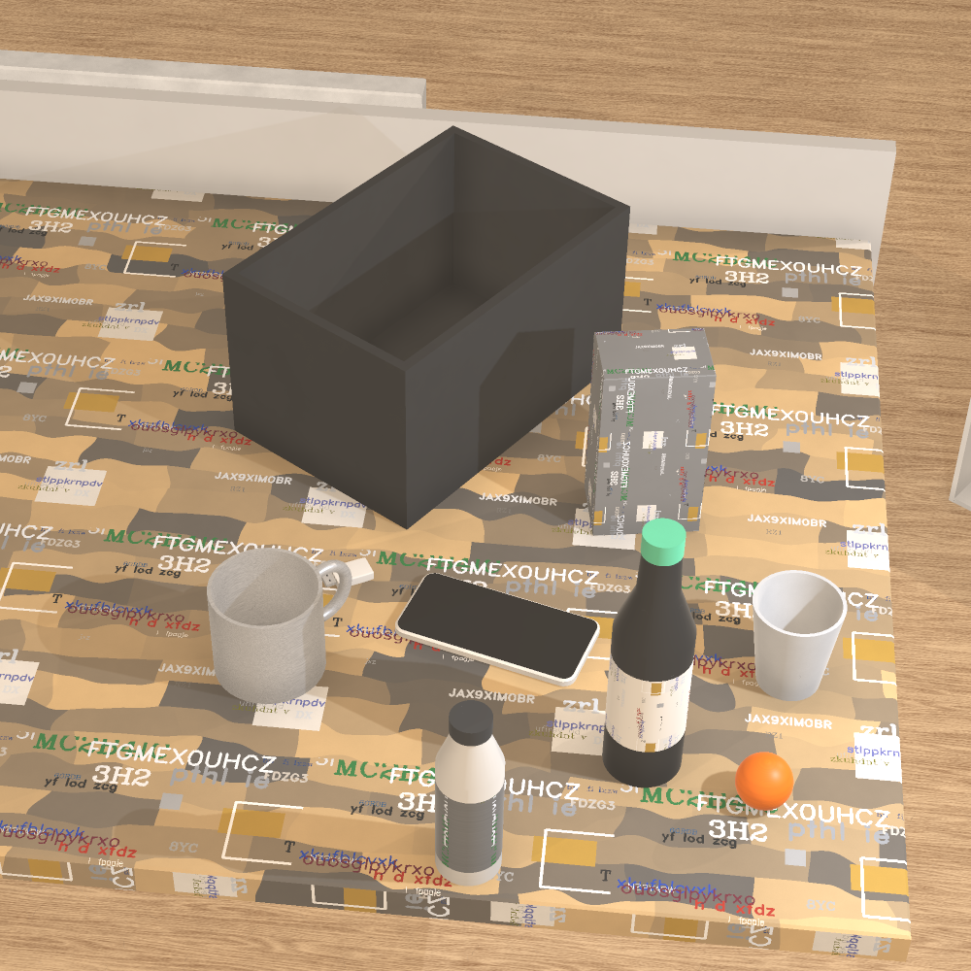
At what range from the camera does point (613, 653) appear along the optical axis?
153.1 centimetres

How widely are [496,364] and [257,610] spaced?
0.960ft

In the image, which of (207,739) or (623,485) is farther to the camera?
(623,485)

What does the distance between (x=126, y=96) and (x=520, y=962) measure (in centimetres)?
109.4

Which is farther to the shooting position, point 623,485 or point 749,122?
point 749,122

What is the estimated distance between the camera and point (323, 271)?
1.88 m

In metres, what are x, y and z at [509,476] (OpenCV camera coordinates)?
(0.021, -0.008, 1.853)

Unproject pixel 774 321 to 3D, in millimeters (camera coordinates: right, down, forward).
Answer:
(272, -154, 2024)

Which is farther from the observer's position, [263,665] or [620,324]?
[620,324]

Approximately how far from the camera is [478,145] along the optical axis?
6.346ft

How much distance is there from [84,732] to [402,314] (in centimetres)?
56.5

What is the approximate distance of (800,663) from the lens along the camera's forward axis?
1625 millimetres

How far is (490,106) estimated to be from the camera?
3902mm

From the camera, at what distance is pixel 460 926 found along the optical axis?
100.10 inches

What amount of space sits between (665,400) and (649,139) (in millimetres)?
455

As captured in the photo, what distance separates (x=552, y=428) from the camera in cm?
190.2

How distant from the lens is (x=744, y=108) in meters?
3.91
